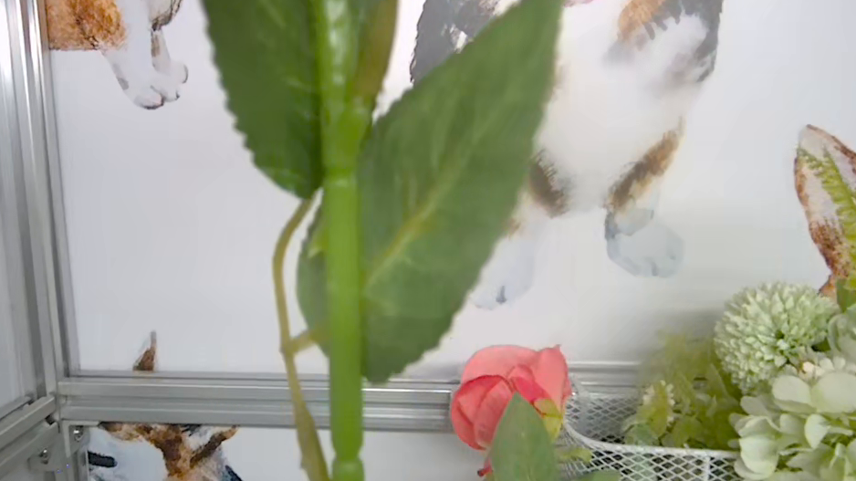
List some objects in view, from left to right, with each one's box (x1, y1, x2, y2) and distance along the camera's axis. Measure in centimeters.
- pink artificial rose: [451, 346, 571, 451]; 36.1 cm
- white artificial flower: [713, 282, 836, 392]; 33.1 cm

